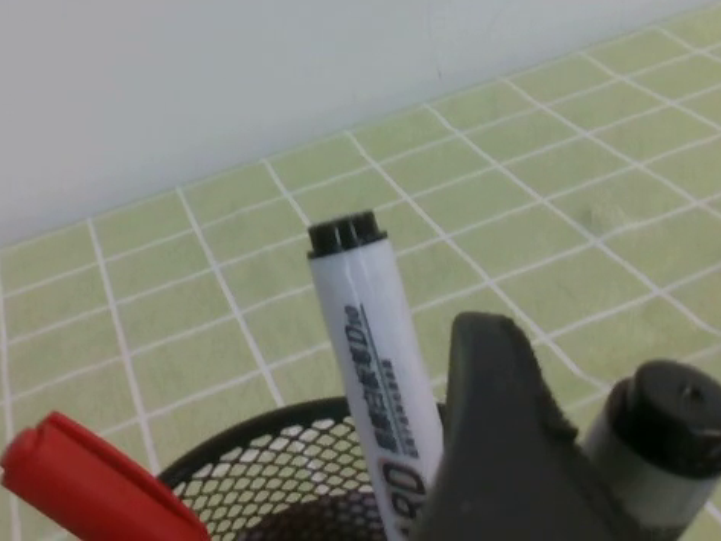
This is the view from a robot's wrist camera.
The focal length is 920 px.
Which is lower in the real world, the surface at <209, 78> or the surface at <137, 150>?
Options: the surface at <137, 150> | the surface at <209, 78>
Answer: the surface at <137, 150>
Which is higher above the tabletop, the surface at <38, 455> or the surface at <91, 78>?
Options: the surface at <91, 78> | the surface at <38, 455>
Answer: the surface at <38, 455>
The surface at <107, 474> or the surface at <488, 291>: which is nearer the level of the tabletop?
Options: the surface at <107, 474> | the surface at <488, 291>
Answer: the surface at <488, 291>
